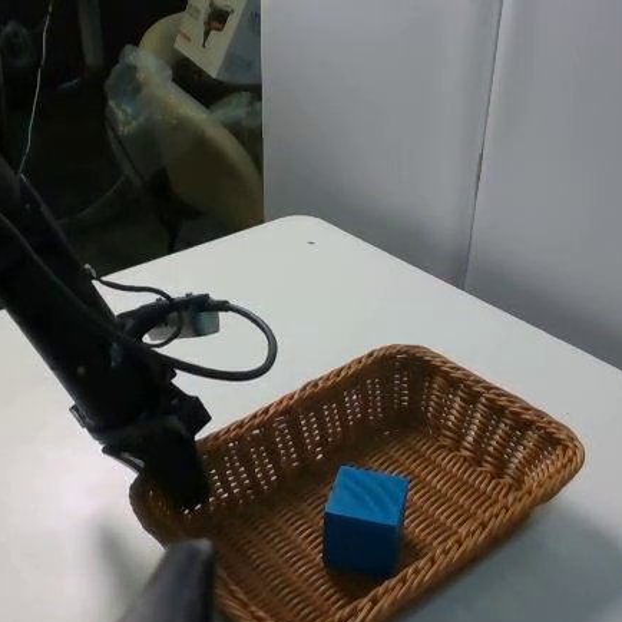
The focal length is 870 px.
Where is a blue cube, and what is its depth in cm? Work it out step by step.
Pixel: (366, 520)
Edges: (354, 573), (373, 471)
Size in pixels = sqrt((373 - 354)^2 + (573 - 471)^2) = 104 px
True size ≈ 7.2 cm
Distance from the camera = focal length * true size / size in pixels = 870 * 7.2 / 104 = 60.2 cm
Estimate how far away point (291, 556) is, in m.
0.628
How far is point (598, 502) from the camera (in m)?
0.688
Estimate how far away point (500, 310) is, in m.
1.008
